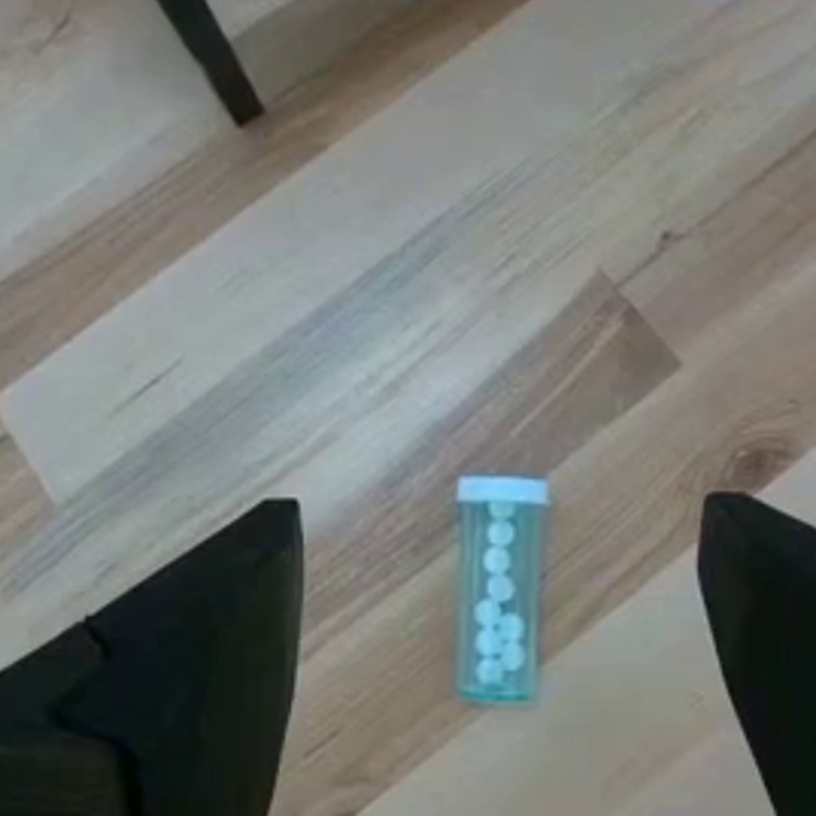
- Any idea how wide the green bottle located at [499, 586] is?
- ~0.025 m.
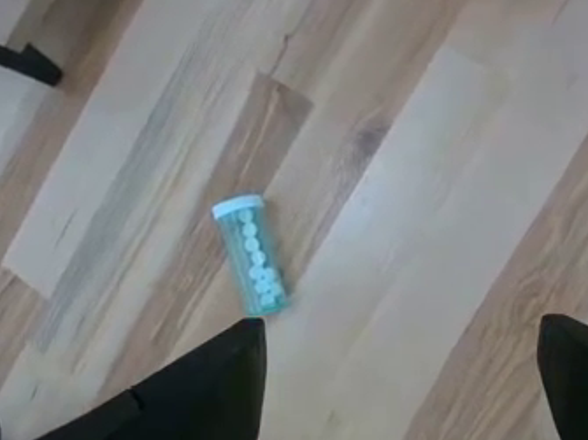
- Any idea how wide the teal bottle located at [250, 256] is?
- ~0.024 m.
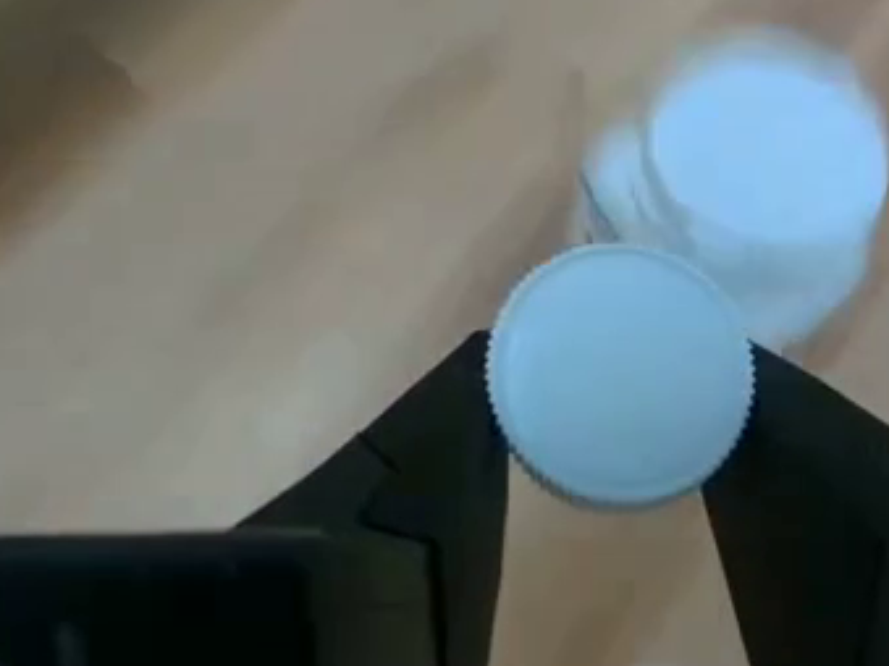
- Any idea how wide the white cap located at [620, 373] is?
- ~0.026 m.
